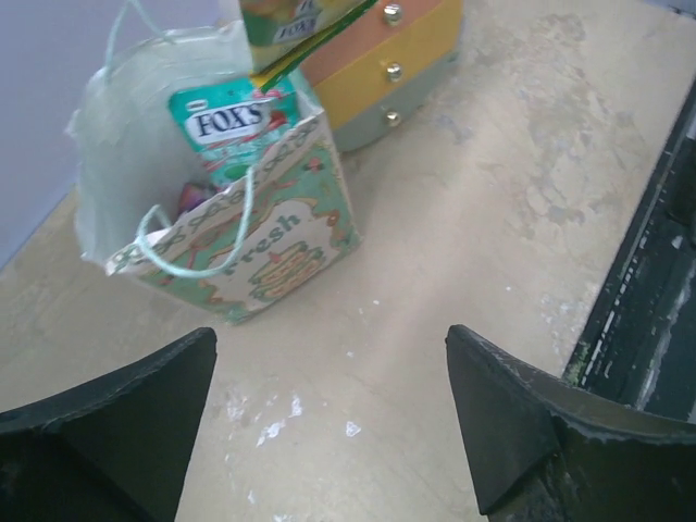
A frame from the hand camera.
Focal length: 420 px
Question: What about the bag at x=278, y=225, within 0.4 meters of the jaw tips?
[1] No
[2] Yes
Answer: 2

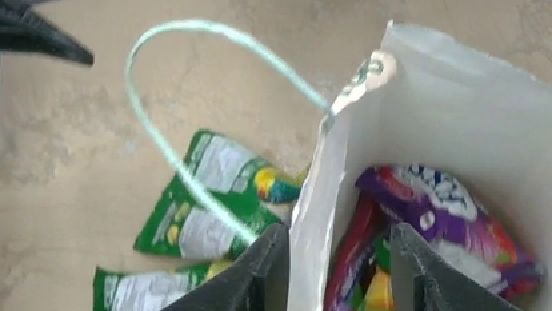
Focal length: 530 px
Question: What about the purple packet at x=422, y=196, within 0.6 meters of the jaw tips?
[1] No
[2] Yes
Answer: 2

